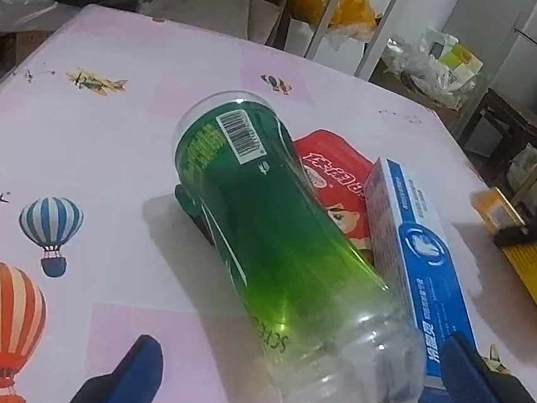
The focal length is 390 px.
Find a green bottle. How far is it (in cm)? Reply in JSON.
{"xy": [343, 348], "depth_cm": 13.9}
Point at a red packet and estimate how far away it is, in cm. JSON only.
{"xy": [337, 171], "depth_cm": 35.0}
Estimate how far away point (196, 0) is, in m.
1.058
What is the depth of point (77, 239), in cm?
19.6
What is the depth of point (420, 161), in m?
0.446
